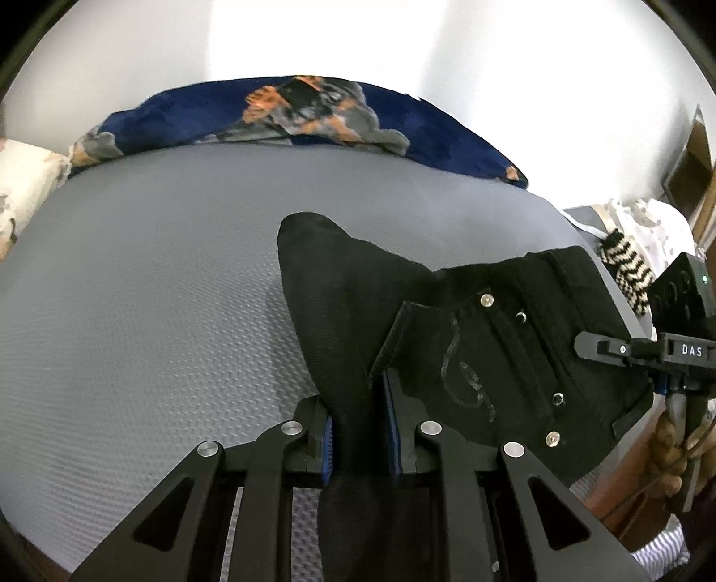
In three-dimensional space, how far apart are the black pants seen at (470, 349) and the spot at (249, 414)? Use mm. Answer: 139
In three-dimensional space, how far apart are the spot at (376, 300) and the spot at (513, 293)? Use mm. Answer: 116
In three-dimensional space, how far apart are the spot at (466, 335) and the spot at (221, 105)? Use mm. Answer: 466
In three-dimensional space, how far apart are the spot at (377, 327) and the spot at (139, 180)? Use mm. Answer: 395
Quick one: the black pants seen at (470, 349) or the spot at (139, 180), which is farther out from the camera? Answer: spot at (139, 180)
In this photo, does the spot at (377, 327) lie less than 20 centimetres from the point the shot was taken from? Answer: yep
